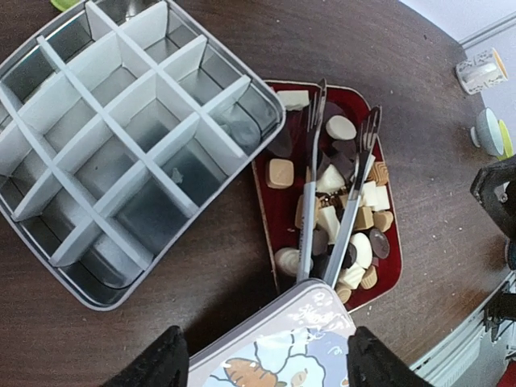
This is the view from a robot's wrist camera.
The along-axis distance from the fingertips to the dark red tray at pixel <278, 203> works out to 17 centimeters.
The gripper's remaining advance to be level with the white gridded box at pixel <133, 116> is 14 centimeters.
Aligning the TCP with the chocolate at pixel <379, 241> requires a shift to the right.
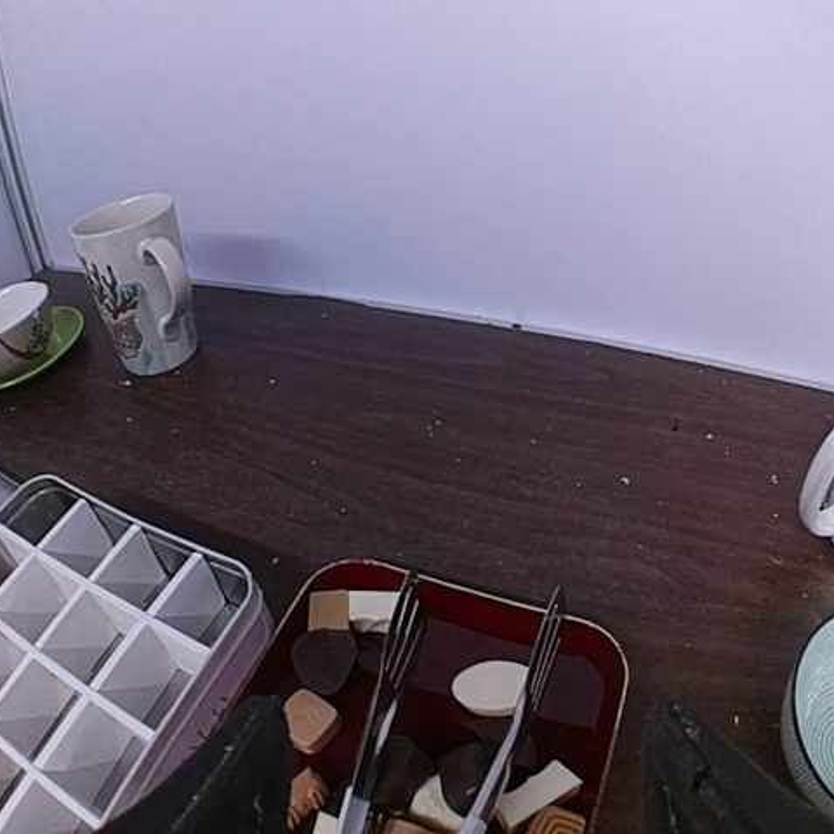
The along-axis distance from the fingertips to the chocolate at pixel <325, 655> works out to 13 centimeters.
The gripper's remaining advance to be level with the white gridded box at pixel <82, 643> is 11 centimeters.
Aligning the TCP with the chocolate at pixel <325, 655> requires a shift to the left.
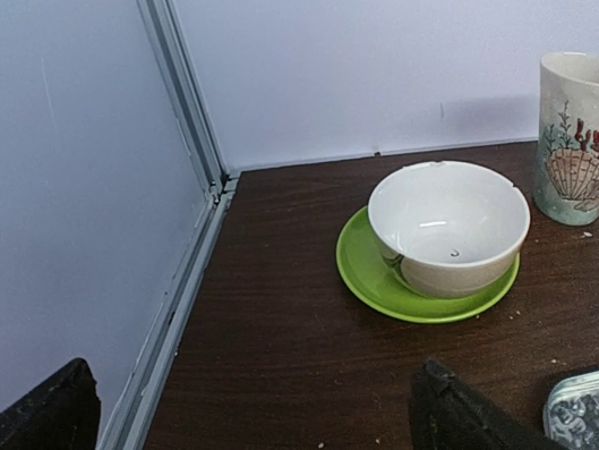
The along-axis distance from the fingertips to the green saucer at pixel <365, 271> works out to 17 centimeters.
The gripper's remaining advance to be level with the shell-pattern mug at pixel <568, 172> is 16 centimeters.
Aligning the TCP with the shell-pattern mug at pixel <568, 172> requires a shift to the right.
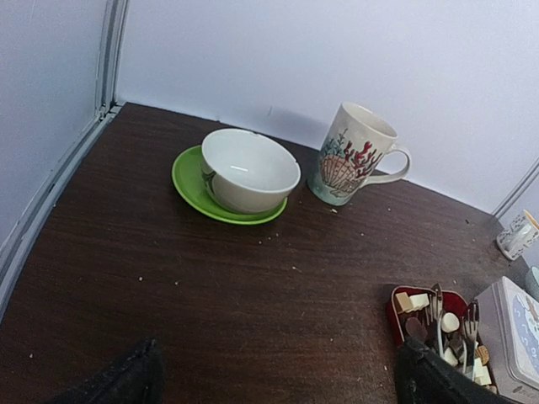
The along-axis distance from the fingertips to the white bowl at pixel <249, 172> works out to 29 centimeters.
Aligning the TCP with the white bowl at pixel <249, 172> requires a shift to the left.
